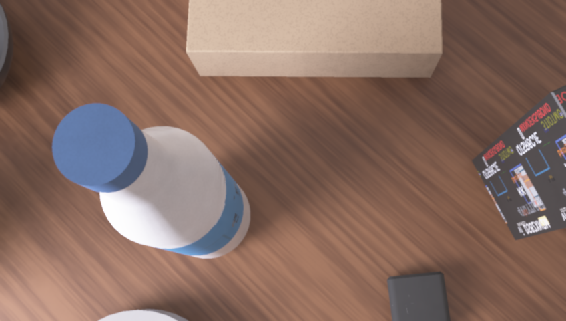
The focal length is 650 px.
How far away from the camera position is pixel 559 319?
0.427 m

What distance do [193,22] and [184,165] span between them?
0.553ft

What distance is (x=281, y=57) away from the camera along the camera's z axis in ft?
1.421

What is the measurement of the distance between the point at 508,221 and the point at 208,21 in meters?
0.241

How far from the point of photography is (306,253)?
0.446 m

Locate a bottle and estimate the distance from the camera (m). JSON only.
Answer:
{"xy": [153, 182], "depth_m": 0.261}

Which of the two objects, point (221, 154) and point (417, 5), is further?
point (221, 154)

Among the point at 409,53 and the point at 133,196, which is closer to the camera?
the point at 133,196

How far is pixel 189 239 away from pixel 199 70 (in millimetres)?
175

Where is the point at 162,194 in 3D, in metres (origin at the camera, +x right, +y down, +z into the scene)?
(-0.052, 0.015, 0.279)

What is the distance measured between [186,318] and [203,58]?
0.178 meters

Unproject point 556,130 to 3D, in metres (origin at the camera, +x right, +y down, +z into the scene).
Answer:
(0.129, -0.014, 0.304)

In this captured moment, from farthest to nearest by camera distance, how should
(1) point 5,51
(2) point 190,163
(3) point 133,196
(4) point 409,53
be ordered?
1. (1) point 5,51
2. (4) point 409,53
3. (2) point 190,163
4. (3) point 133,196

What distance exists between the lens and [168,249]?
340mm

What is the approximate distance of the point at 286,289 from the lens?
0.442 metres

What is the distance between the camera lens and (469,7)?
473 mm

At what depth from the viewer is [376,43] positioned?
0.419m

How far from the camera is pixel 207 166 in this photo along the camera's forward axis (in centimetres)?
31.1
